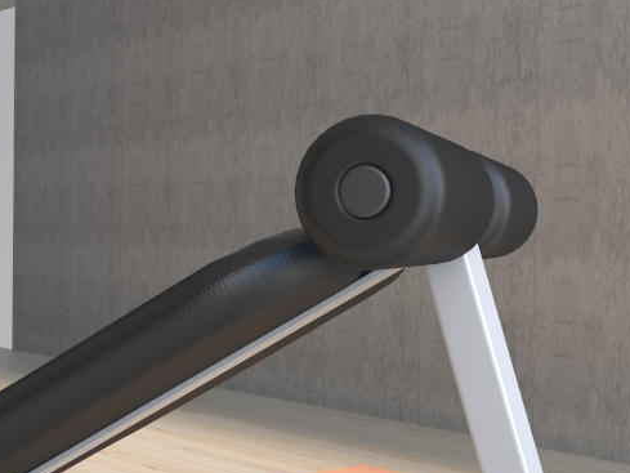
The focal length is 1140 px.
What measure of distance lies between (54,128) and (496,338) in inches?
221

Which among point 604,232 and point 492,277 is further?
point 492,277

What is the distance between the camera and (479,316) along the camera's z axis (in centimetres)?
76

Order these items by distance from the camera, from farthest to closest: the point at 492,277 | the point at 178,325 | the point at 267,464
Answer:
1. the point at 492,277
2. the point at 267,464
3. the point at 178,325

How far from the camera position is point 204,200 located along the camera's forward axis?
5125 millimetres

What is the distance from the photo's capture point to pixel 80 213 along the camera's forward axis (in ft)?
19.4

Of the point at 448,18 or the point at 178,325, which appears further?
the point at 448,18

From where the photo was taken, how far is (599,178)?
3.61 metres

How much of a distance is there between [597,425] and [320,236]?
3180 millimetres

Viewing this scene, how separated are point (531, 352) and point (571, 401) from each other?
0.69 ft

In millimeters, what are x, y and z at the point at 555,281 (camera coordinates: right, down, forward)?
(769, 145, 3726)

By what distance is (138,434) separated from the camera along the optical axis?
12.5 feet

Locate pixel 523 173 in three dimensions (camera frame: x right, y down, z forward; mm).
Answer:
(684, -207, 3823)

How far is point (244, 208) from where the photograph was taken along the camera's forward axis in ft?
16.1

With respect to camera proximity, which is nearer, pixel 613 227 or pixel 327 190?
pixel 327 190

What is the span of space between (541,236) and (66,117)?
3138 millimetres

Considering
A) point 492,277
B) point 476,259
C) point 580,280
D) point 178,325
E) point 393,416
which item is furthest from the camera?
point 393,416

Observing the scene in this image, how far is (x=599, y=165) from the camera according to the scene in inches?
142

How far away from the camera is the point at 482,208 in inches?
27.8

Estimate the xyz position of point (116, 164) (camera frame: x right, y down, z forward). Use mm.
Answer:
(-993, -361, 5672)

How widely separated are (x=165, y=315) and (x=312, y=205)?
13 cm

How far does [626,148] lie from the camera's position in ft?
11.6

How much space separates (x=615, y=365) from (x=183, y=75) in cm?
254
